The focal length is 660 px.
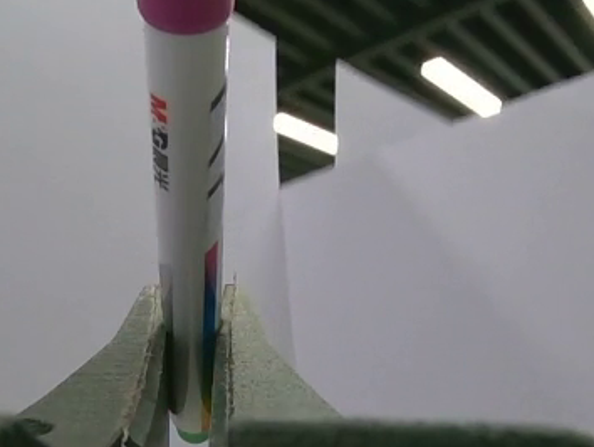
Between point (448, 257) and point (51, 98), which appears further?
point (448, 257)

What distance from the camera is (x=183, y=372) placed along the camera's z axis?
12.1cm

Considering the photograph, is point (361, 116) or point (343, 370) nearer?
point (343, 370)

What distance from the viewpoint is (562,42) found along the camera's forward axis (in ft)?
11.575

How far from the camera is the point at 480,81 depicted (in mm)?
3734

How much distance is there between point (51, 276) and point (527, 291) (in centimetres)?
50.2

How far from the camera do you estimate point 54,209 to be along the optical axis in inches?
25.18

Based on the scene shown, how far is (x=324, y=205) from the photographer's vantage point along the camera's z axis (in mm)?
891

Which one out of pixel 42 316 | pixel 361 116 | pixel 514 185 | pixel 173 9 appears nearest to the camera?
pixel 173 9

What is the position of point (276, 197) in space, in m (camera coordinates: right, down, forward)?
(-0.031, -0.036, 0.919)

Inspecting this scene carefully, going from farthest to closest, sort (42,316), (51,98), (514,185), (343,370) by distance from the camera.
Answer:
(343,370) > (514,185) > (51,98) > (42,316)

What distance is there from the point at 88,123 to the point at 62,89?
4.4cm

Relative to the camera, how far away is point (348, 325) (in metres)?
0.839

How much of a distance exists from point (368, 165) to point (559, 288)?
0.274 meters

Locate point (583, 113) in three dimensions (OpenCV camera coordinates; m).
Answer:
(0.307, -0.119, 0.742)

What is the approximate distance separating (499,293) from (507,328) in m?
0.039

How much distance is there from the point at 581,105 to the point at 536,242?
0.157 meters

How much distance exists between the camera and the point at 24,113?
632mm

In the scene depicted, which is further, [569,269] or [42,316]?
[569,269]

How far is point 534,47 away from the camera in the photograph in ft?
11.792

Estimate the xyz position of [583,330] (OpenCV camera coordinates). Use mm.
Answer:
(291, 109, 704)

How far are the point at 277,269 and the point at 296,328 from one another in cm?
8.1

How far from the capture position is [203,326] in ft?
0.382
